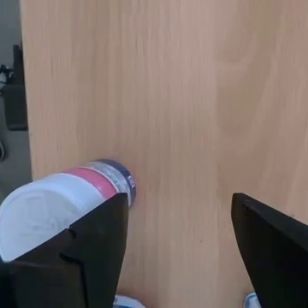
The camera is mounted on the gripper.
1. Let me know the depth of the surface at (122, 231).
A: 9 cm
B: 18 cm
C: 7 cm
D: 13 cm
A
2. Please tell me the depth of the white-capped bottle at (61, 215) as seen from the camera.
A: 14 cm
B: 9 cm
B
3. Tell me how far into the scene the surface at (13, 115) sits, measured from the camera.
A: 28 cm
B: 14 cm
A
